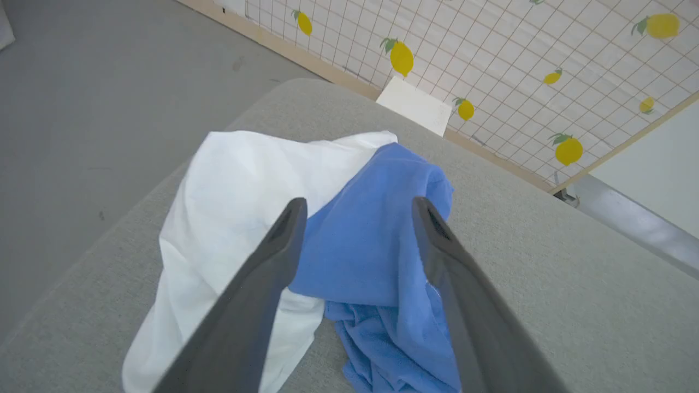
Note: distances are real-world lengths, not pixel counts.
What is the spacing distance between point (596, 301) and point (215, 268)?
1.363 ft

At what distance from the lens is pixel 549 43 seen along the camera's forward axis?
654 mm

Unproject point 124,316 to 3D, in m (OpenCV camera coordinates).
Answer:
(-0.171, 0.101, 0.200)

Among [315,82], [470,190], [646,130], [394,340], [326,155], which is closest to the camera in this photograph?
[394,340]

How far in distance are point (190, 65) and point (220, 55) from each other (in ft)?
0.373

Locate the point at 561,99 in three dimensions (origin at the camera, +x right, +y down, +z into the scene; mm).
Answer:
(596, -241, 724)

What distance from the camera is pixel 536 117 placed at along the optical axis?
0.785 metres

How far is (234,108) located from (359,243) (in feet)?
2.609

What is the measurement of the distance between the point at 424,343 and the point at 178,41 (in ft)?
3.909

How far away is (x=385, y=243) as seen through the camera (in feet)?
0.637

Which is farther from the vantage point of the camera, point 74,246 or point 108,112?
point 108,112

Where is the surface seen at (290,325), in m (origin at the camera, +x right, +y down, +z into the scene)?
(-0.044, 0.107, 0.206)

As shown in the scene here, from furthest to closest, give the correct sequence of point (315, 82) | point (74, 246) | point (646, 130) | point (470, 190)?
point (646, 130) → point (74, 246) → point (315, 82) → point (470, 190)

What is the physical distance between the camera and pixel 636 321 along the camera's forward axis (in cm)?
30.5

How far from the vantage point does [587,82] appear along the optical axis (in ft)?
2.203

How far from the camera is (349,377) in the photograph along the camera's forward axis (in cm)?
20.7

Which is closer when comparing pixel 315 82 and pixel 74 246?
pixel 315 82

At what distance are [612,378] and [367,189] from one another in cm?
32.8

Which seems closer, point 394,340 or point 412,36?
point 394,340

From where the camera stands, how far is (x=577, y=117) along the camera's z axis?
0.736 metres

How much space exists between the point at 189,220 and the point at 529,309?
333 millimetres

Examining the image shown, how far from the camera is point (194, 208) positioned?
19.4 cm

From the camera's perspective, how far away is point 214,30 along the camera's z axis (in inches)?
40.38
